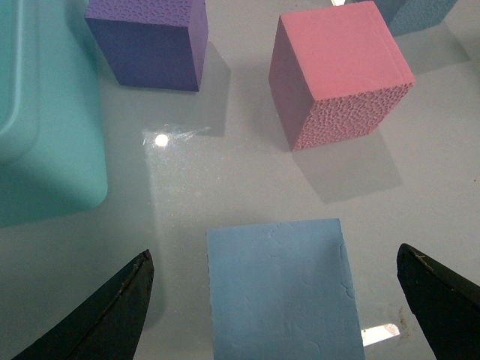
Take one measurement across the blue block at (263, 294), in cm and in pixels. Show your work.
Actual span ≈ 5.6 cm
Endpoints: (211, 298), (352, 288)
Apparent span = √((352 − 211)² + (298 − 288)²) = 141 px
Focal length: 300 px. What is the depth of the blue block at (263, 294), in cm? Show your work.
Distance from the camera = focal length × actual span / apparent span = 300 × 5.6 / 141 = 11.9 cm
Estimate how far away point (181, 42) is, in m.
0.18
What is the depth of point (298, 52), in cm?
16.4
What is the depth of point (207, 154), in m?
0.21
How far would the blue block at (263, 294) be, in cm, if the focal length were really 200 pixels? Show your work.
Distance from the camera = focal length × actual span / apparent span = 200 × 5.6 / 141 = 7.9 cm
